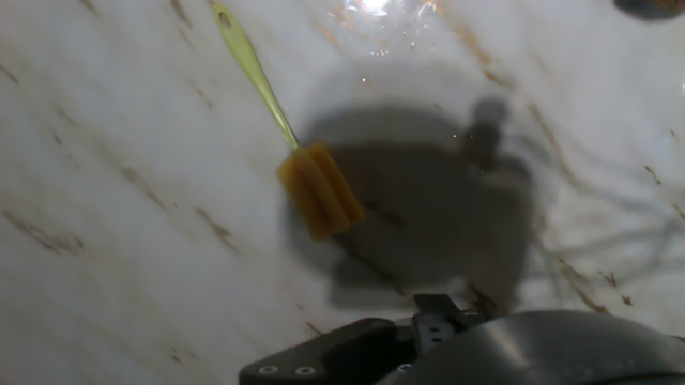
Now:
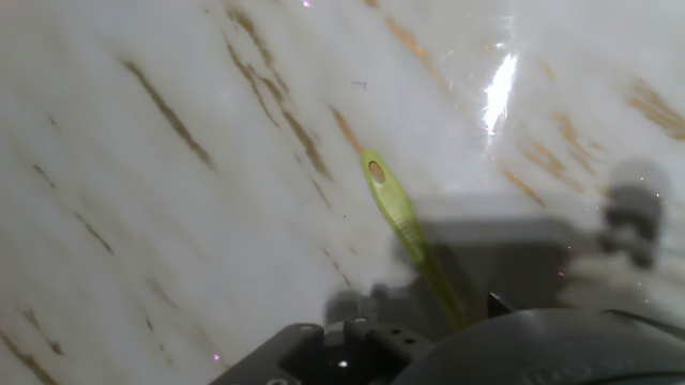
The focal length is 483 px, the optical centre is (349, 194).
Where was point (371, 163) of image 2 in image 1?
[221, 13]
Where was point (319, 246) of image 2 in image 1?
[186, 78]
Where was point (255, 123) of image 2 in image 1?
out of view
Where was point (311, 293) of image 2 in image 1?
[183, 114]
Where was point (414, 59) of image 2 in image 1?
out of view
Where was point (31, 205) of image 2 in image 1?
out of view
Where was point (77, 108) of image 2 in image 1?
out of view
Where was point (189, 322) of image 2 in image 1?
[89, 138]
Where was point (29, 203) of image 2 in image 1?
out of view
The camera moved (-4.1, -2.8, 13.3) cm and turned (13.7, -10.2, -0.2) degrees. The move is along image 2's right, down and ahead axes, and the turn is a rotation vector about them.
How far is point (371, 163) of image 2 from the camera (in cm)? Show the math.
Same point in image 1: (221, 13)
Lens distortion: small
With the camera's turn undone = (221, 13) rotated by (-13.7, 10.2, 0.2) degrees = (315, 139)
Shift in x = 315 - 371 = -56 px
Pixels from centre = 315 - 349 = -34 px
Depth = (focal length * move right - pixels from centre * move ahead) / shift = (483 * (-4.1) - (-34) * 13.3) / (-56) = (-1980.3 - (-452.2)) / (-56) = -1528.1 / (-56) = 27.3 cm
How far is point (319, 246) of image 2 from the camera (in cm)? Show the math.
Same point in image 1: (186, 78)
Lens distortion: small
With the camera's turn undone = (186, 78) rotated by (-13.7, 10.2, 0.2) degrees = (281, 198)
Shift in y = 198 - 246 = -48 px
Pixels from centre = 198 - 194 = 4 px
Depth = (focal length * move down - pixels from centre * move ahead) / shift = (483 * (-2.8) - 4 * 13.3) / (-48) = (-1352.4 - 53.2) / (-48) = -1405.6 / (-48) = 29.3 cm
